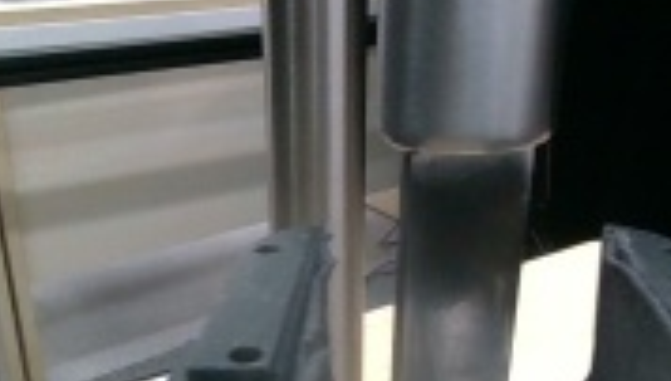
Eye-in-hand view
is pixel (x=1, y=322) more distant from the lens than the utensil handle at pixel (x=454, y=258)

yes

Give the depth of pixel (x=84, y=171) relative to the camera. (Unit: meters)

1.448 meters

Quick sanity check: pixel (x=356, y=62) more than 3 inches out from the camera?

yes

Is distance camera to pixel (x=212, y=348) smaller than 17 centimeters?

yes

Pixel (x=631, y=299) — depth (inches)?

3.7 inches

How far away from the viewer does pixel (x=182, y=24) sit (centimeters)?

119.3 centimeters

